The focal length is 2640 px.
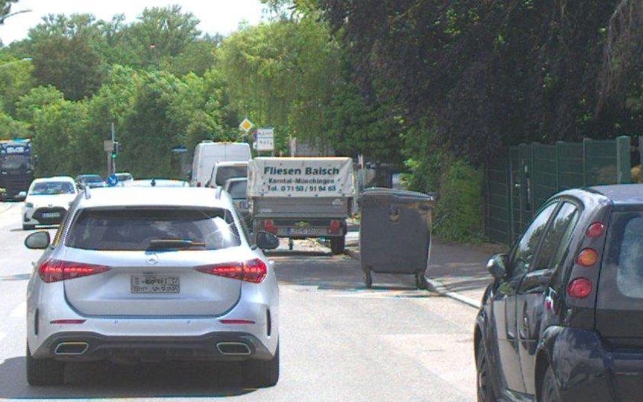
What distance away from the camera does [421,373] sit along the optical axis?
2023cm

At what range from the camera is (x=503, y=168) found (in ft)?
149

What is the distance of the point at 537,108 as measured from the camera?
4234cm

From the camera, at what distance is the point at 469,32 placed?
148 feet

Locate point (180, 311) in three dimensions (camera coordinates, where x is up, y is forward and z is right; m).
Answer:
(-0.73, 17.63, -0.94)

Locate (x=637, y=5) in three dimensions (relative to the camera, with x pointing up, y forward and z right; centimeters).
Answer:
(302, 4140, 490)

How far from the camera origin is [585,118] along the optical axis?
41.6m

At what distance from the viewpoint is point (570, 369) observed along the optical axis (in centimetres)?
1391

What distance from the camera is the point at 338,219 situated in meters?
49.0

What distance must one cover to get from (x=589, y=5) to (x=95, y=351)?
25.1 metres

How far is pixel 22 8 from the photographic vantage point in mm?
73110

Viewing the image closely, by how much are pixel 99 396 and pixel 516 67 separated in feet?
84.8

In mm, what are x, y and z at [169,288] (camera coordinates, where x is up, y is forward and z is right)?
(-592, 17801, -1027)

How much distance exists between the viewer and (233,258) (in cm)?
1769
